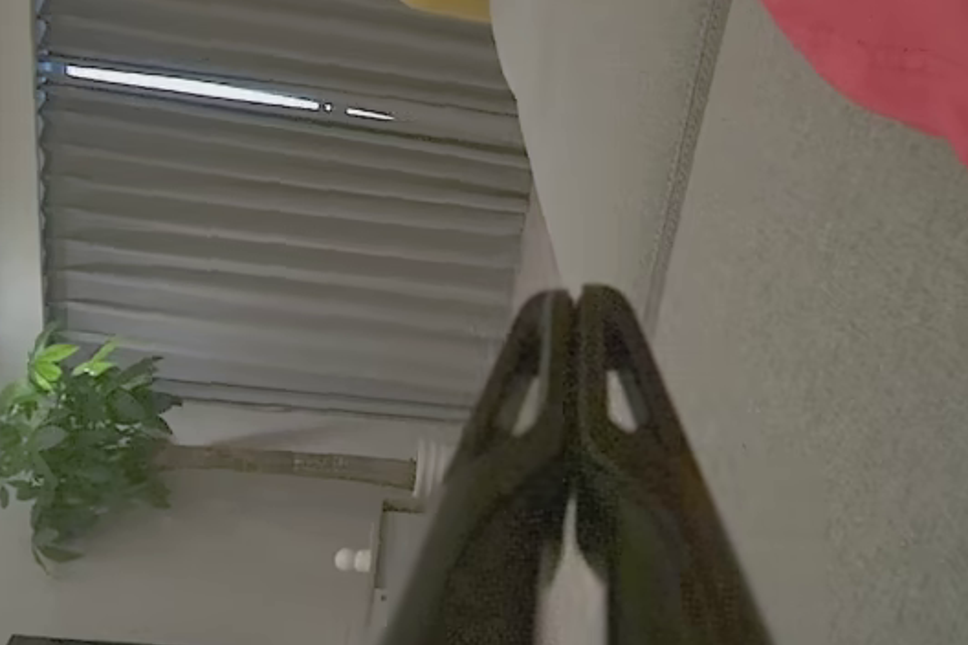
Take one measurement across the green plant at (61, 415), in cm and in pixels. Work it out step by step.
Actual size ~ 67.1 cm
Endpoints: (28, 359), (120, 514)
Size in the image = sqrt((120 - 28)**2 + (514 - 359)**2) = 180 px
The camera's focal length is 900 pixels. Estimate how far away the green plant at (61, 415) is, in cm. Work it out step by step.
Distance from the camera = focal length * actual size / size in the image = 900 * 67.1 / 180 = 335.5 cm
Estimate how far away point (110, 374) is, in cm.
340.2
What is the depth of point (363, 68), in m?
3.690
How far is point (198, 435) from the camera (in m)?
3.933
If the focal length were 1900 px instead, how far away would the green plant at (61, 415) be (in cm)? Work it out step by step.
Distance from the camera = focal length * actual size / size in the image = 1900 * 67.1 / 180 = 708.3 cm
